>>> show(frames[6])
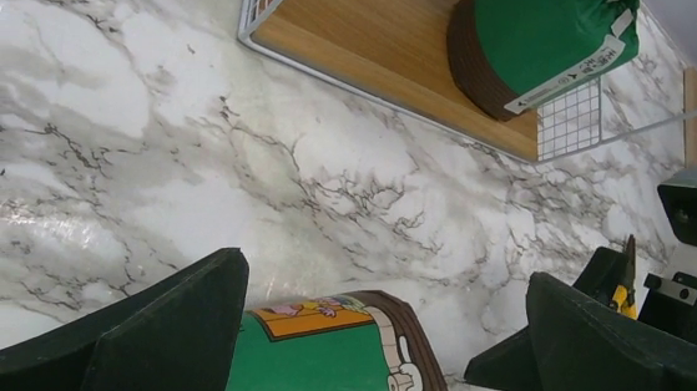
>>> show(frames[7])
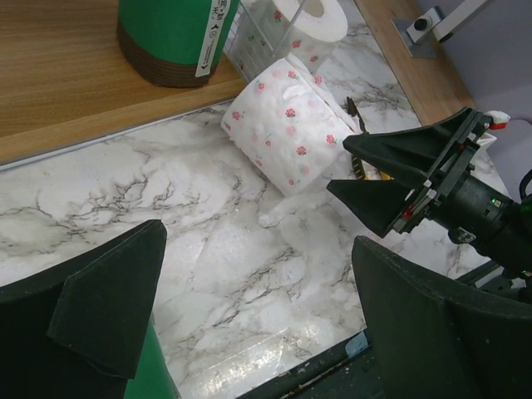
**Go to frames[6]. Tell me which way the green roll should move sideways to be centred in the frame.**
left

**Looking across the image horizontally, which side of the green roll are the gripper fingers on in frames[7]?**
right

